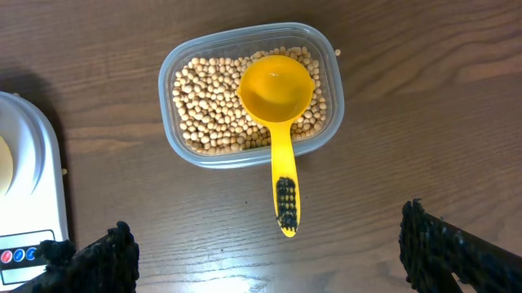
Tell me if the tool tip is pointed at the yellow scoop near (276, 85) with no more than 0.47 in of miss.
no
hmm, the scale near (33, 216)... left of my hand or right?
left
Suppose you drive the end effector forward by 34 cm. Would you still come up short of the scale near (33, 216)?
no
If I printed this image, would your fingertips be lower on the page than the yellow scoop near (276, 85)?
yes
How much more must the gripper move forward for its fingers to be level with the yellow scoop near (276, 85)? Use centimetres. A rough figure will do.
~18 cm
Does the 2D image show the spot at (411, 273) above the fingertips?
no
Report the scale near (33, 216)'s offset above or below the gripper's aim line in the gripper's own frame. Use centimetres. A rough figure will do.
12 cm down
